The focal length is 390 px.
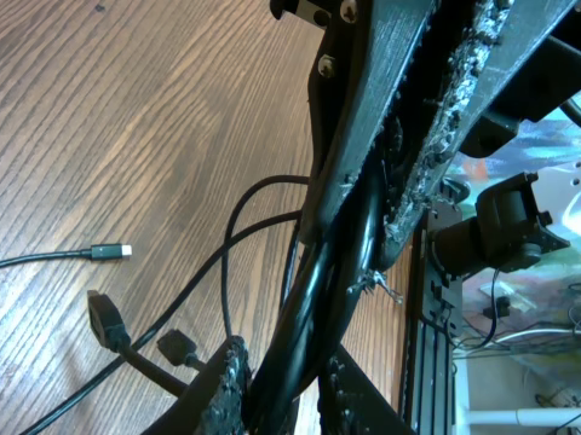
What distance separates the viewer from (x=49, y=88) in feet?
1.09

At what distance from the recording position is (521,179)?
40.0 centimetres

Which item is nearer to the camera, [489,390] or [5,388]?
[5,388]

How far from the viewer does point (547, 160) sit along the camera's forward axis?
1020mm

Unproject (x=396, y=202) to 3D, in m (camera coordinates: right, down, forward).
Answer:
(0.021, -0.003, 0.080)

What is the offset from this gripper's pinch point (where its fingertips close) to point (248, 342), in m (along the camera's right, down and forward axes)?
(-0.035, 0.076, 0.249)

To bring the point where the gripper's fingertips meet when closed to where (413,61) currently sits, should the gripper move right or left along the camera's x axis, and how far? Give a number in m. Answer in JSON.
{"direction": "right", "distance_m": 0.027}

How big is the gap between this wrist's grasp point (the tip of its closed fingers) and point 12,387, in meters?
0.24

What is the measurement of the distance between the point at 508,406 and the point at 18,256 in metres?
2.13

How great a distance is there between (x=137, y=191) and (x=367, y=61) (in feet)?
0.99

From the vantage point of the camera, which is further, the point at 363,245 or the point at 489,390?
the point at 489,390

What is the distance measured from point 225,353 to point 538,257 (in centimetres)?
40.6

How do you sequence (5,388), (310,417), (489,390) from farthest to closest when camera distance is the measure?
(489,390)
(310,417)
(5,388)

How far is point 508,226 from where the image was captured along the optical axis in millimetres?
395

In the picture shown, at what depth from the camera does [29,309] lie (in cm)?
26.5

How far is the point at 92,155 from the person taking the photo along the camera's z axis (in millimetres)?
331

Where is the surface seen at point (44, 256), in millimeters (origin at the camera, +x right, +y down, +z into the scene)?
(-178, 28, 281)

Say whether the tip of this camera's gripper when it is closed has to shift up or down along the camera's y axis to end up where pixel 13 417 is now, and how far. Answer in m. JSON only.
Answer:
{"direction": "down", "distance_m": 0.090}

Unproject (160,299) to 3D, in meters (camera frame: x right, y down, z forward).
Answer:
(-0.105, 0.066, 0.317)

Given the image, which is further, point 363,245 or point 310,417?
point 310,417

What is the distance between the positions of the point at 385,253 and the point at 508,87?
0.290 ft

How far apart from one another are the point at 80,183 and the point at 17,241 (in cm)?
6.5

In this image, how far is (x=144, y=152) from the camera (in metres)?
0.36

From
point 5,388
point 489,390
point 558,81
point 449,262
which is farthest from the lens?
point 489,390

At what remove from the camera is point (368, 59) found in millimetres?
79

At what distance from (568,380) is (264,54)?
2364 mm

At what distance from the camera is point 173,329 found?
312 millimetres
